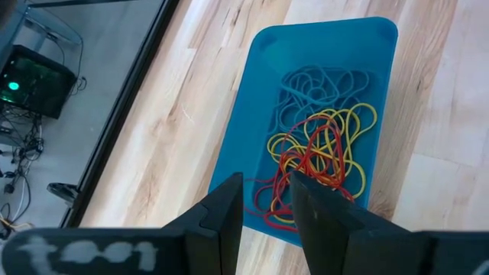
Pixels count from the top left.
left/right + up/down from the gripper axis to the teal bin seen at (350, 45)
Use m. 0.086 meters to the right, 0.060 meters up
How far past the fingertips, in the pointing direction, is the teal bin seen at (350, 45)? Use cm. approx. 14.9 centimeters
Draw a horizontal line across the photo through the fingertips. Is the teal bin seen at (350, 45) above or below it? above
